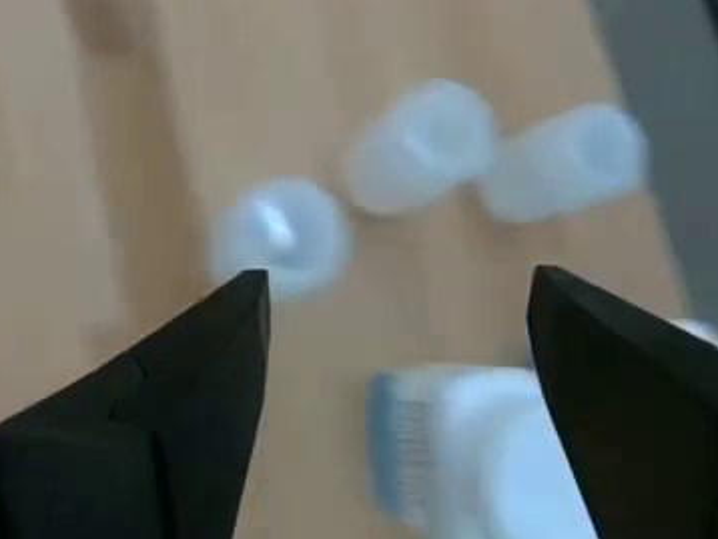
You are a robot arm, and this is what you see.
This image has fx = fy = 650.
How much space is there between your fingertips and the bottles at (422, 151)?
86 millimetres.
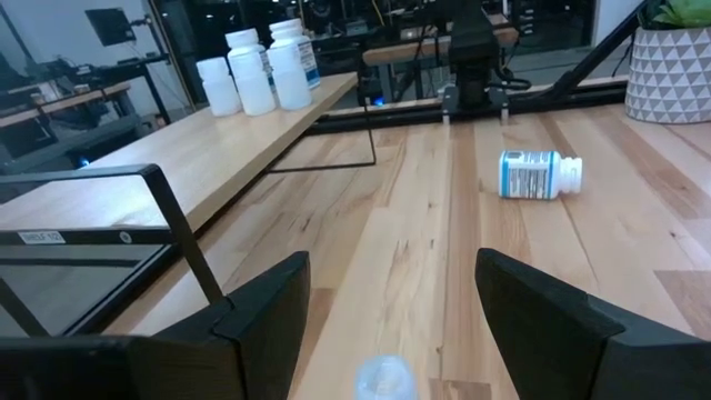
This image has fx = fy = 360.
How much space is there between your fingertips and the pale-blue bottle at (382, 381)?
106 millimetres.
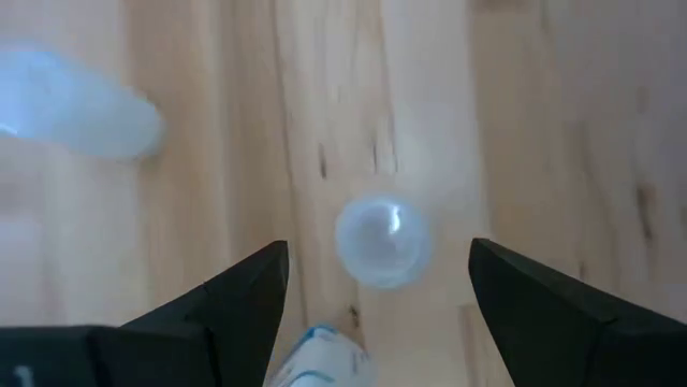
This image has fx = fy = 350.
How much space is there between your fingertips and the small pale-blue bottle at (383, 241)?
65 millimetres.
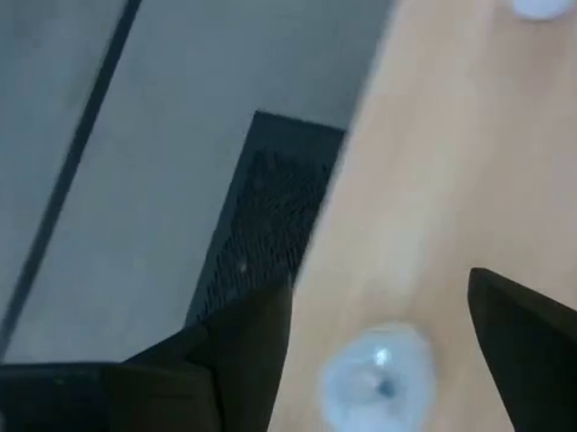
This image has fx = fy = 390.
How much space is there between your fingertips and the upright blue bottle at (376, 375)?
70 millimetres.
